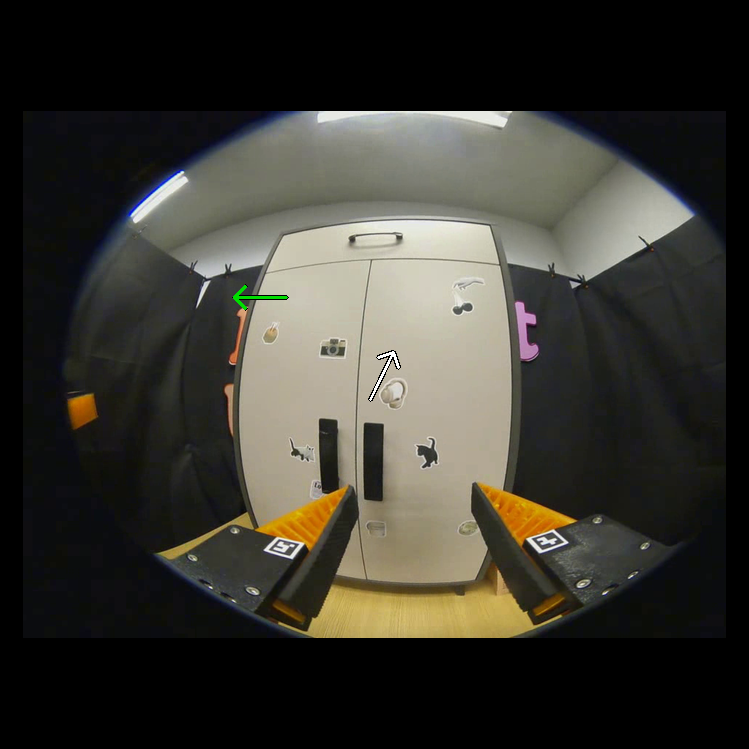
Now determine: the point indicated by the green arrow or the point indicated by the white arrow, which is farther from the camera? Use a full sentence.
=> Comparing how far the point indicated by the green arrow and the point indicated by the white arrow are from the camera, the farther is the point indicated by the green arrow.
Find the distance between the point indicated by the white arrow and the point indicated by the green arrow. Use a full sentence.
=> The straight-line distance between the point indicated by the white arrow and the point indicated by the green arrow is 120.6 centimeters.
